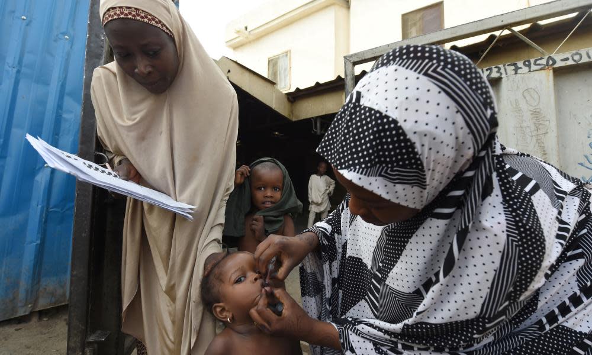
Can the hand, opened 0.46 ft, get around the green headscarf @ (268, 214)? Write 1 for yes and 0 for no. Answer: 0
